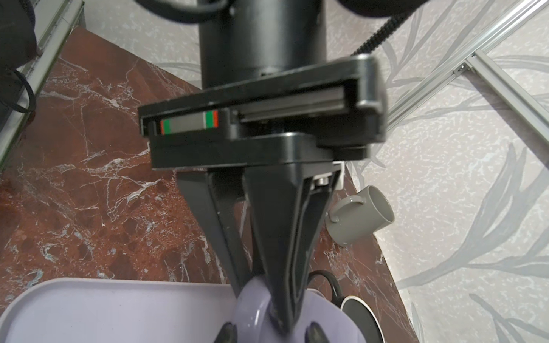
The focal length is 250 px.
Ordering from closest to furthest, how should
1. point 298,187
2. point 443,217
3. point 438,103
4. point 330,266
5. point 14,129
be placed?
point 298,187 < point 14,129 < point 330,266 < point 443,217 < point 438,103

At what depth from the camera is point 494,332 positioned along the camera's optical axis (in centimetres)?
48.6

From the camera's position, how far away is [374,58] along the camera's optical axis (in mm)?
73

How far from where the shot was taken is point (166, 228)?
0.309 meters

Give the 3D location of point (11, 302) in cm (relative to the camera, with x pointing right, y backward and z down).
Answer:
(-20.8, -19.0, 9.8)

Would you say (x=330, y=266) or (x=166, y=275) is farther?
(x=330, y=266)

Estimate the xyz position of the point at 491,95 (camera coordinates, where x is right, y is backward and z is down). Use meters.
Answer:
(0.494, -0.607, -0.160)

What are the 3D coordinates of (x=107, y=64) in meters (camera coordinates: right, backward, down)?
(-0.258, -0.398, -0.154)

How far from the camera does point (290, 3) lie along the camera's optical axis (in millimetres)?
97

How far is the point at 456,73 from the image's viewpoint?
66.8cm

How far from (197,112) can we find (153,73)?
422 millimetres

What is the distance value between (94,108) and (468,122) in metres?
0.757

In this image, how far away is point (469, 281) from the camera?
0.538 m

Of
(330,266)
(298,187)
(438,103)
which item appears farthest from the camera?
(438,103)

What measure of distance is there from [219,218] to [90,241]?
8.90 inches

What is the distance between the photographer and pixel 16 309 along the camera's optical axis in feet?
0.600

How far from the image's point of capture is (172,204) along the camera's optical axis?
33.4 cm

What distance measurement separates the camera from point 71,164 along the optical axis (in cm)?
28.0

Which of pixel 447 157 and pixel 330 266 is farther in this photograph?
pixel 447 157

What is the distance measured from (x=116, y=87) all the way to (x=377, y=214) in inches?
18.78

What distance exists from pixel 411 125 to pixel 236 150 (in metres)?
0.759

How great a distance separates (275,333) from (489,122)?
705 millimetres

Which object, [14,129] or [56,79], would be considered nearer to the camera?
[14,129]
